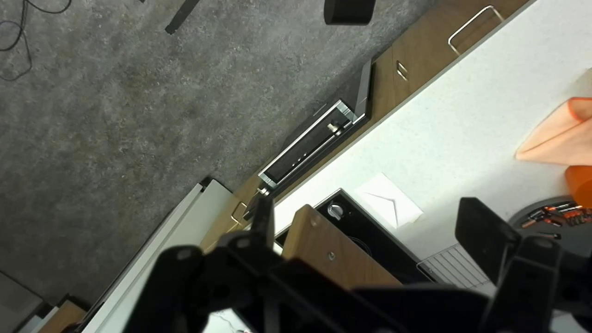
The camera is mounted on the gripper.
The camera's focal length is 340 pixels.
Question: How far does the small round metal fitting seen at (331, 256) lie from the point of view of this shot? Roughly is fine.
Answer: 28 cm

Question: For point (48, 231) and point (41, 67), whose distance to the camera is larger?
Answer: point (48, 231)

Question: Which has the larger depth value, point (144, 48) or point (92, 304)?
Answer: point (92, 304)

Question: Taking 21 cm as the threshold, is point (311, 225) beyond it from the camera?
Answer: yes

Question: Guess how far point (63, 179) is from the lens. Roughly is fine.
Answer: 260 cm

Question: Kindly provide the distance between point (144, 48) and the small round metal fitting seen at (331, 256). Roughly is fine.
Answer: 197 cm

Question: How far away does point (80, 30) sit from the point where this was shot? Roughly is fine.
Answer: 192 cm

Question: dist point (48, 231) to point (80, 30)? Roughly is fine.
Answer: 198 cm

